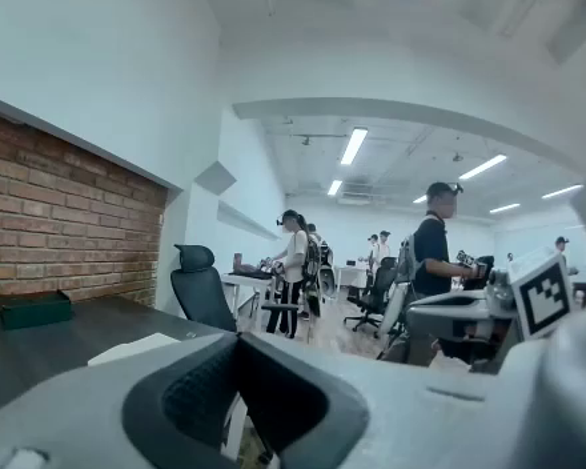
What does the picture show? It shows a bright, white-walled workspace with desks, office chairs and several people in caps standing and working, seen from behind a grey gripper.
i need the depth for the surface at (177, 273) 0.872m.
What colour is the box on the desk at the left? The box is dark green.
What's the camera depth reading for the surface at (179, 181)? 1.070m.
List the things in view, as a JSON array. ["people", "caps", "office chairs", "desks", "brick wall", "ceiling lights", "black-and-white square marker", "dark green box", "grey gripper"]
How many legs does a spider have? Eight legs
